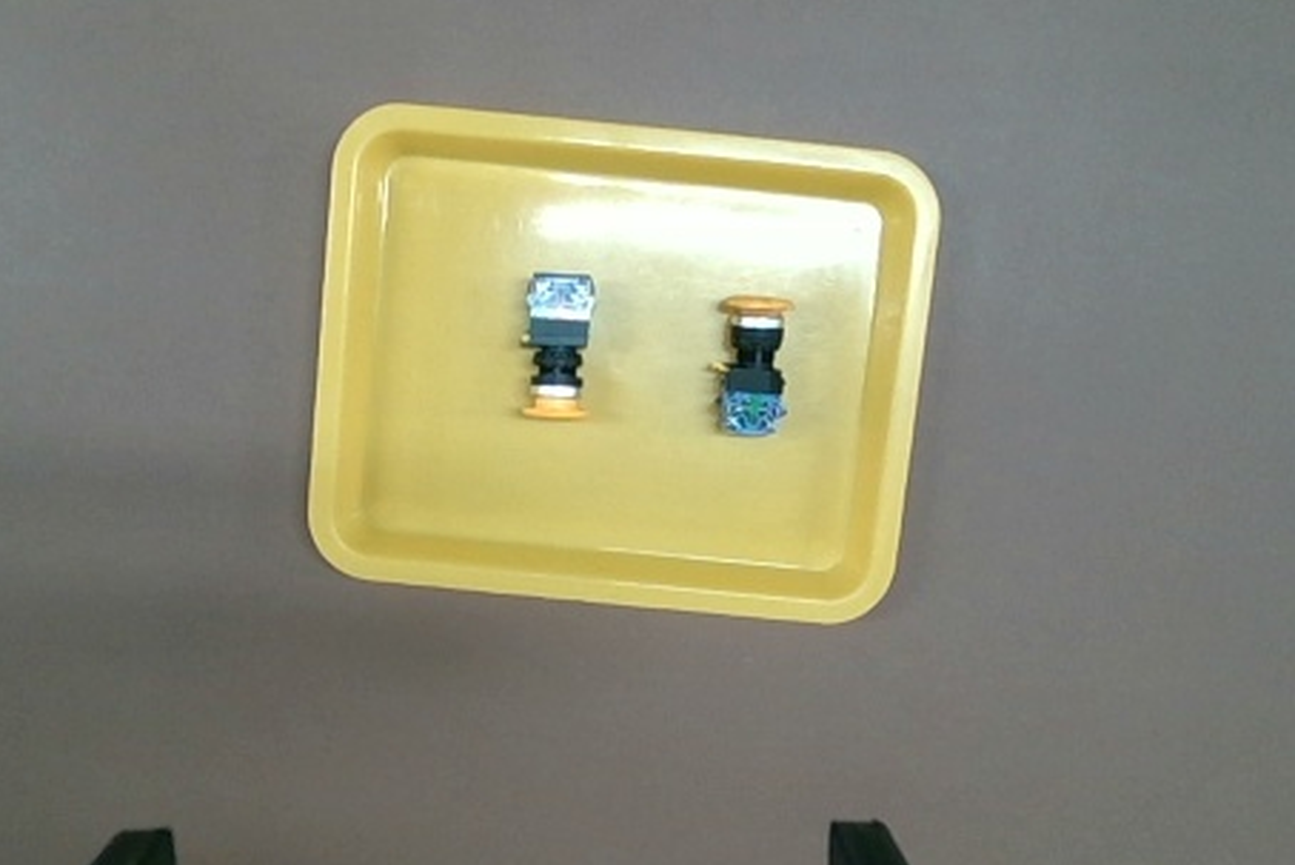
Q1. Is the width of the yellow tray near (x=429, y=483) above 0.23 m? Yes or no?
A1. yes

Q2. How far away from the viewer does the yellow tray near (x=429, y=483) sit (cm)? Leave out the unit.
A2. 64.8

